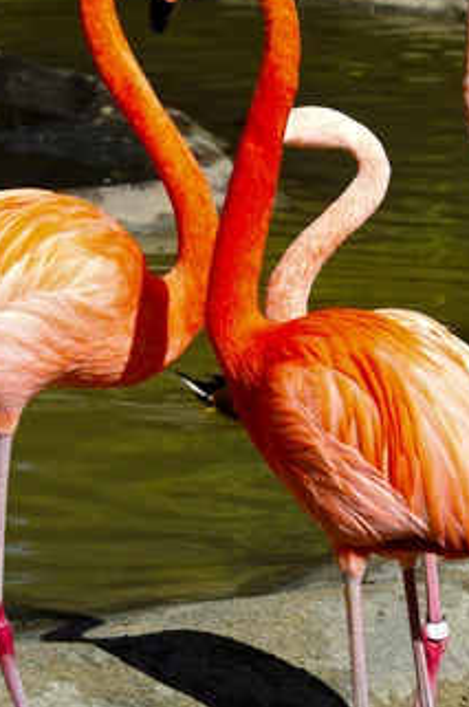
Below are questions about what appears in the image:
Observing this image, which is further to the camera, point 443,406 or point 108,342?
point 108,342

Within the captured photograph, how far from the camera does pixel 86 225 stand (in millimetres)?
7621

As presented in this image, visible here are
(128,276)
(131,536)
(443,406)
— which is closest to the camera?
(443,406)

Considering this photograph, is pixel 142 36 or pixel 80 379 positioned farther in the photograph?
pixel 142 36

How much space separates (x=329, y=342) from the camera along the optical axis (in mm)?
6491

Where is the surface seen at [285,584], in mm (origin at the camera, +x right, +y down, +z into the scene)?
(122, 555, 10084)

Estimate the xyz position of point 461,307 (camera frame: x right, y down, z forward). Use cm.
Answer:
(83, -17, 1536)

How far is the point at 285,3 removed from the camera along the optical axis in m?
6.42

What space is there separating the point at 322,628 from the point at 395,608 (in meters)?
0.26

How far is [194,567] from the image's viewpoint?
10523 millimetres

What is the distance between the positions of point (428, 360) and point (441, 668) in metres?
2.29

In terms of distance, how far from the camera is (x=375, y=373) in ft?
20.9

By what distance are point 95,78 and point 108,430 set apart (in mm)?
9414

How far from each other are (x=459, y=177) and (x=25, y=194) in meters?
11.9

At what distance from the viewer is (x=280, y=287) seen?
9.94 metres

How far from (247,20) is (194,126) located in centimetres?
920

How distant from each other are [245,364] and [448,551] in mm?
456

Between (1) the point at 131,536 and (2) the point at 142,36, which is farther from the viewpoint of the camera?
(2) the point at 142,36

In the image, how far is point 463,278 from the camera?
16.1m

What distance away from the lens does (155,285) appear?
767 cm

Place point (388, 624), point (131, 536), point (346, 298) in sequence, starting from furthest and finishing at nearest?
point (346, 298)
point (131, 536)
point (388, 624)

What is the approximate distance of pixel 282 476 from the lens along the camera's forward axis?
6.61 metres

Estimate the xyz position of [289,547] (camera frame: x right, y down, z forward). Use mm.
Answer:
(143, 503, 10911)
